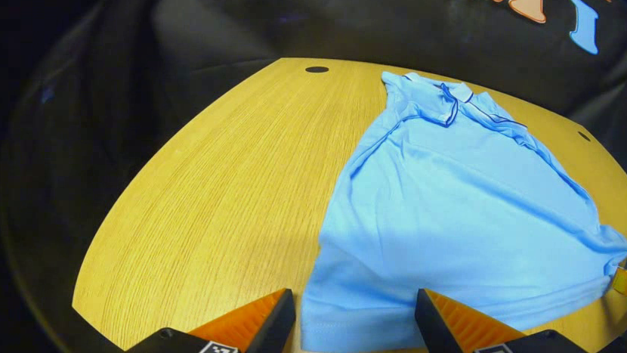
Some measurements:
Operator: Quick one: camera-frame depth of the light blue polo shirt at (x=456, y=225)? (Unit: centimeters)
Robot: Approx. 18.8 centimeters.
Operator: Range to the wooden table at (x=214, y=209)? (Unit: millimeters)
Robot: Approx. 221 millimeters.
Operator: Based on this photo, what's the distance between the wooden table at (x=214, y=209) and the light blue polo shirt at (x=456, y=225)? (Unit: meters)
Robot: Approx. 0.230 meters.
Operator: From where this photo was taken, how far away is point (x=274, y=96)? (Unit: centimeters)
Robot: Approx. 40.1 centimeters.
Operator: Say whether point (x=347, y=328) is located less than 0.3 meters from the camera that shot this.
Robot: Yes.
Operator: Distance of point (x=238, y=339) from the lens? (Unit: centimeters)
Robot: Approx. 8.5 centimeters.
